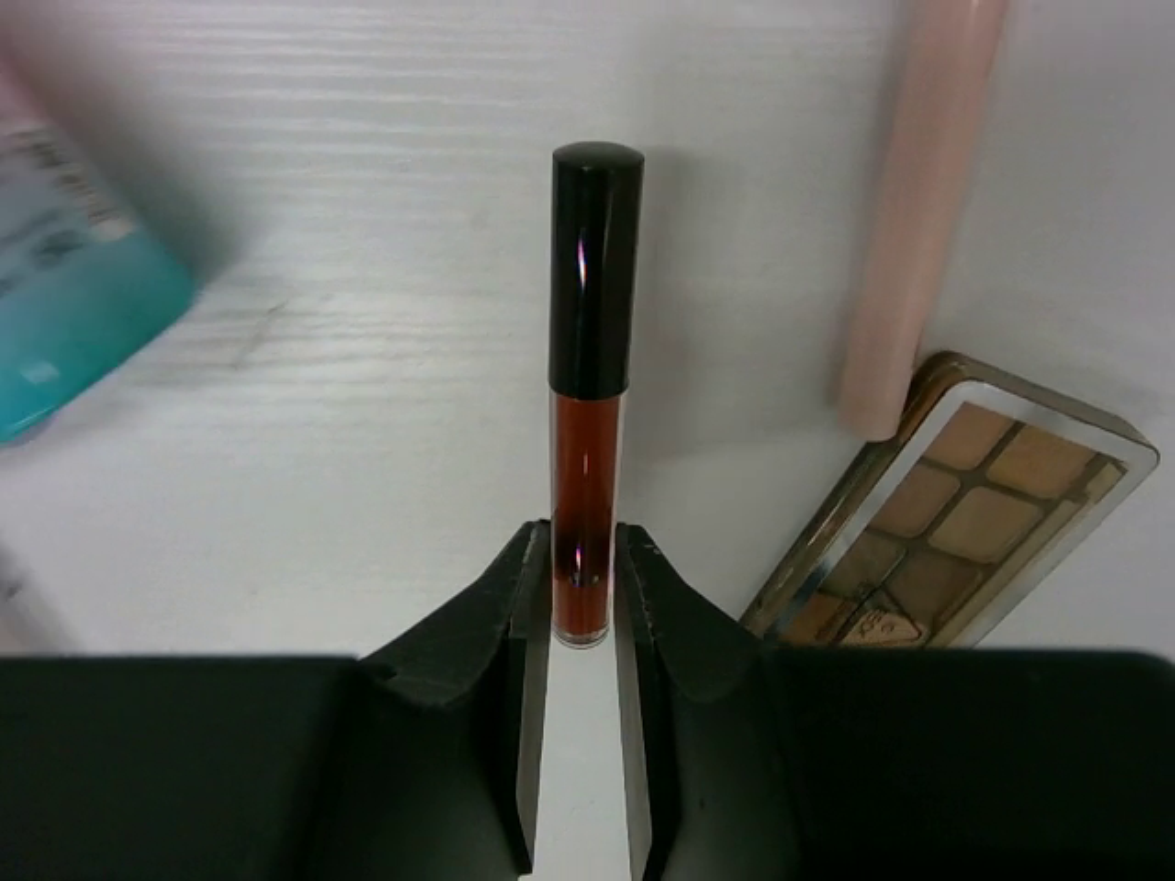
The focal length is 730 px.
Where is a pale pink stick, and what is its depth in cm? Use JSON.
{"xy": [957, 32], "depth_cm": 11.1}
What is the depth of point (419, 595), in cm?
18.8
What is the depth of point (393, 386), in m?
0.154
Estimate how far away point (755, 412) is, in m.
0.154
